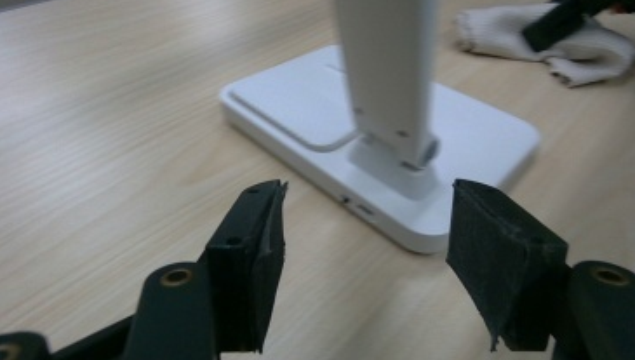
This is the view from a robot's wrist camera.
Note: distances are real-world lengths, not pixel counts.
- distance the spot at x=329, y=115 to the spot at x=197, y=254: 10.1 cm.
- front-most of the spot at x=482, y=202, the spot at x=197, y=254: The spot at x=482, y=202.
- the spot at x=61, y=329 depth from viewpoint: 15.1 cm.
